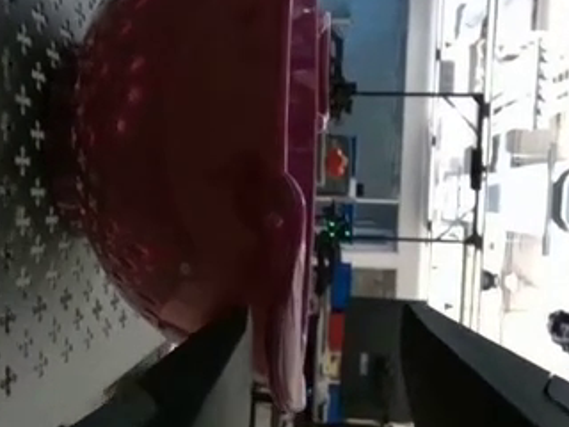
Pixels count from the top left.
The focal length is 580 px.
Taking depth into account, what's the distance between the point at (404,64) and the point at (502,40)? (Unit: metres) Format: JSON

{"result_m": 0.69}

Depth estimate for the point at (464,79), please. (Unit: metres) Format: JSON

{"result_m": 4.29}

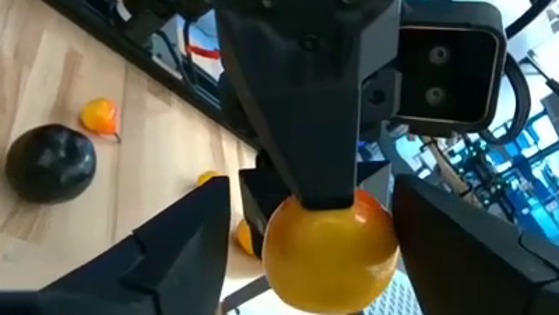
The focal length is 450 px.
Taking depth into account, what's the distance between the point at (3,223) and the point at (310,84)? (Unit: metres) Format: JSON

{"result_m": 0.27}

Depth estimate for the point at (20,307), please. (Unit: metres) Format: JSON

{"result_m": 0.04}

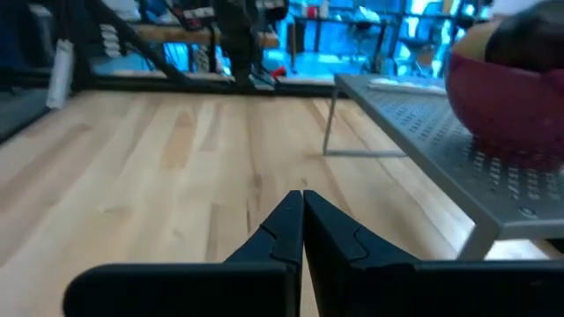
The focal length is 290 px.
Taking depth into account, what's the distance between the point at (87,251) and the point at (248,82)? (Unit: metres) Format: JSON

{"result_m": 0.52}

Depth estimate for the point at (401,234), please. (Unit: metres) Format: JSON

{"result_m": 0.34}

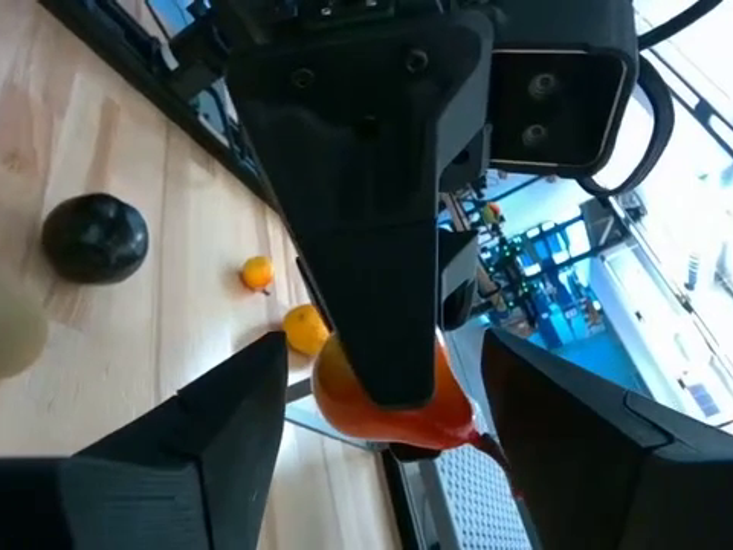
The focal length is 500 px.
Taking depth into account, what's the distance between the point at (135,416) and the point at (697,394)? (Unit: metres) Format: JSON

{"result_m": 4.56}

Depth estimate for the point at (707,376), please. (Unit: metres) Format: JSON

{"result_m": 3.87}

